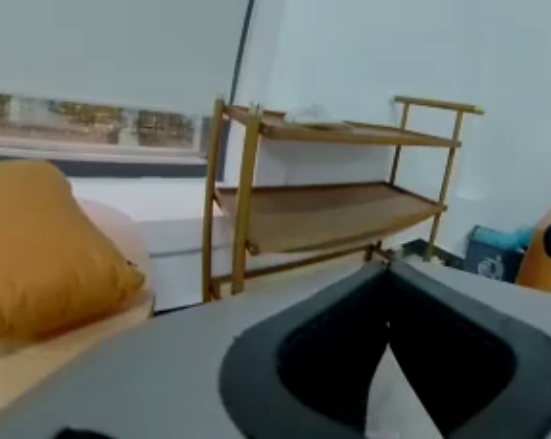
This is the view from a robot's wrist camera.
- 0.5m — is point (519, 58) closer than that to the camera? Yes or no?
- no
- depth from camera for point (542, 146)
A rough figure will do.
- 0.89m
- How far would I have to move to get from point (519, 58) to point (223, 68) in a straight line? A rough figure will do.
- 1.30m
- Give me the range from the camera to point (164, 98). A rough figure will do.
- 0.85m
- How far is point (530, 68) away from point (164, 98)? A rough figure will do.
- 1.50m
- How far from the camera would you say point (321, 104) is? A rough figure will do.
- 0.85m
